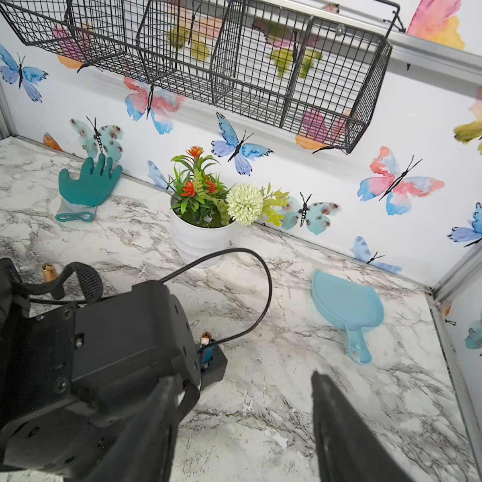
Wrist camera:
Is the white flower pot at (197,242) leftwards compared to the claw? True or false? true
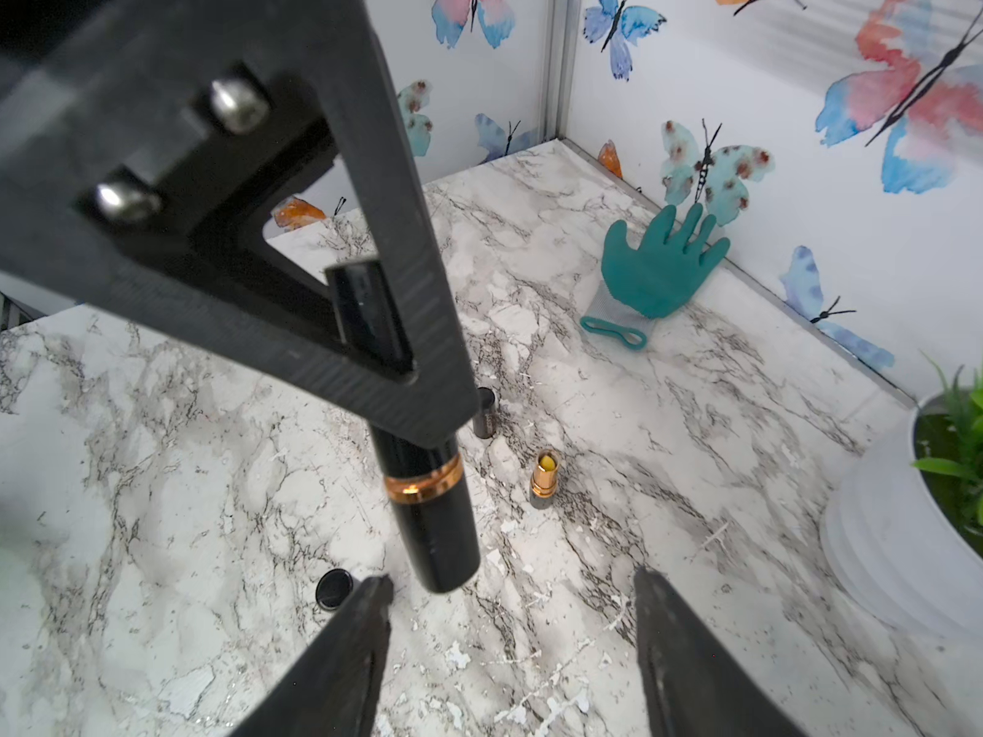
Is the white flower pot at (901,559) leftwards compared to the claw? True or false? false
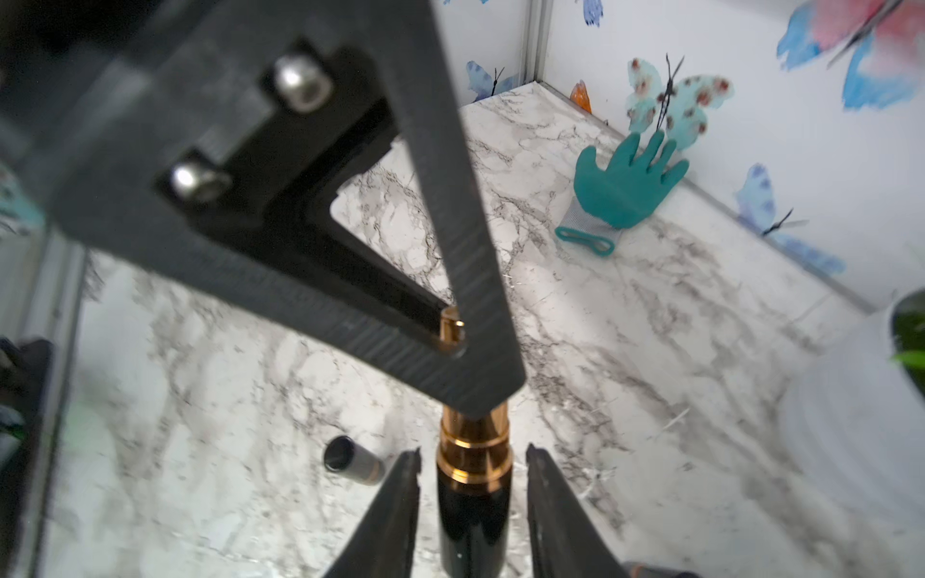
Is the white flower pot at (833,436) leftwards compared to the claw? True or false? false
